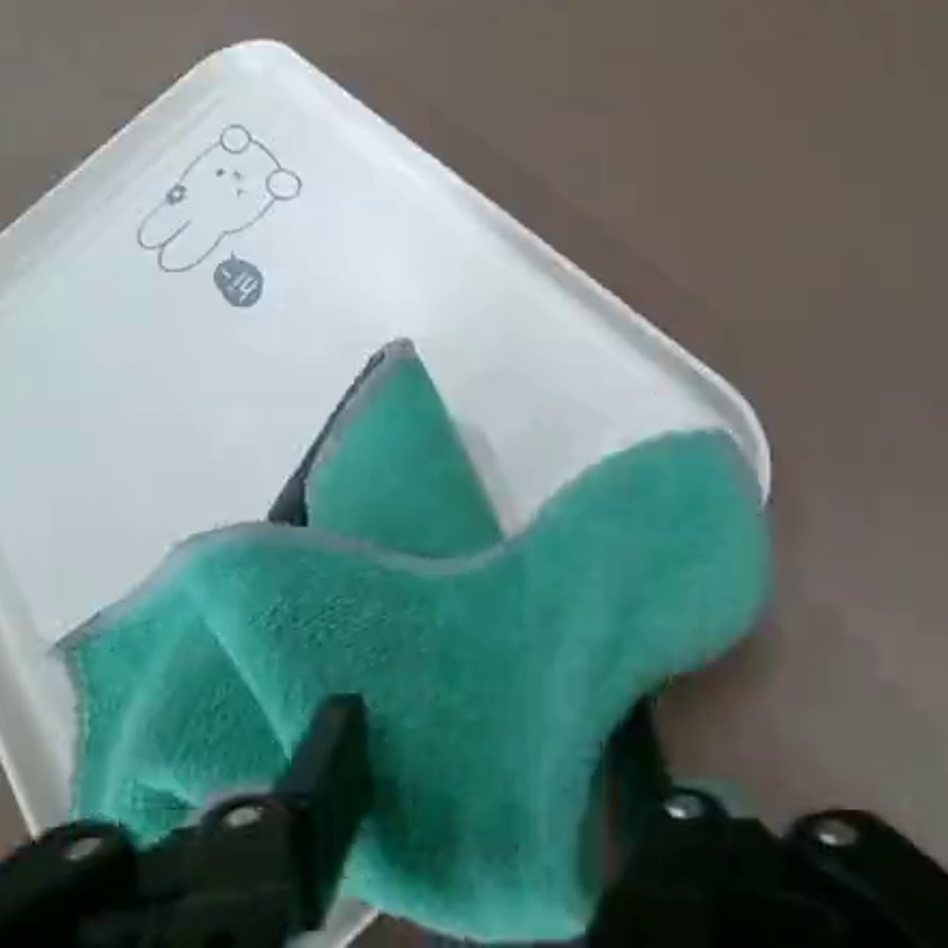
| required lateral move for the fleecy green cloth at (424,648) | left |
| vertical TCP jog to the fleecy green cloth at (424,648) in wrist frame (m) | up: 0.015 |
